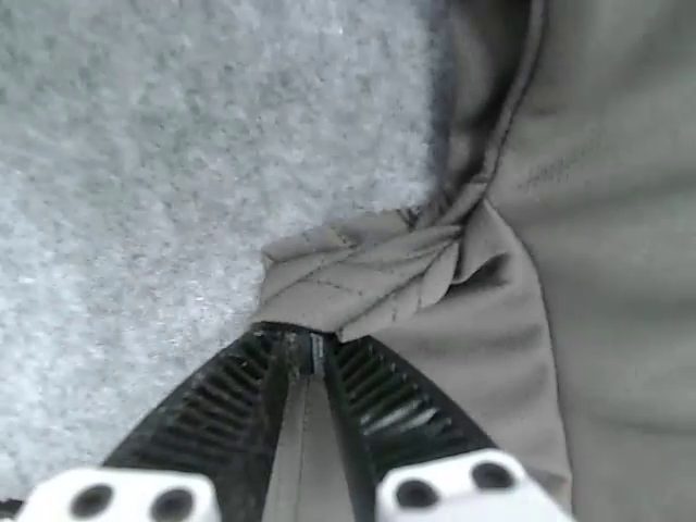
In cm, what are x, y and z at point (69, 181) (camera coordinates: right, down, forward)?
(-6.0, -1.6, 10.8)

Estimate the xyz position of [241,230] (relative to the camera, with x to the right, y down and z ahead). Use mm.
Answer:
(-23, -6, 115)

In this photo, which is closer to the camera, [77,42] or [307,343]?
[77,42]

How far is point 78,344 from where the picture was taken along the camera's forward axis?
12.9 cm

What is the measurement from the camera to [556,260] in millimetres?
117

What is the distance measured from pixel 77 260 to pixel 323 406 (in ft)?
0.229

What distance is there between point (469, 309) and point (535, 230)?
24mm

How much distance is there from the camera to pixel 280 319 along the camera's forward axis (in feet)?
0.366

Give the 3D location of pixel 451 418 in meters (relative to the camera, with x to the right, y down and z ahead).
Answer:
(0.020, 0.030, 0.091)

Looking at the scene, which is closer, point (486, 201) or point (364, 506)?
point (364, 506)

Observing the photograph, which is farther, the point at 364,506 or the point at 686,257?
the point at 686,257

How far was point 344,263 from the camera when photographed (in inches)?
4.50

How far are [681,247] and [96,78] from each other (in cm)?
13.0

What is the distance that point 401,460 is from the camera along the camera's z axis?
8.3 cm

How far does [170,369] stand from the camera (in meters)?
0.134

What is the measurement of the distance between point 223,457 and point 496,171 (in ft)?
0.256

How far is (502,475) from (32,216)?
110mm

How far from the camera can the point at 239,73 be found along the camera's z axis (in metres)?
0.099

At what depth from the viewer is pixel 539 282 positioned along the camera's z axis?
0.120m

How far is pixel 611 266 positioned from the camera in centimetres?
11.5
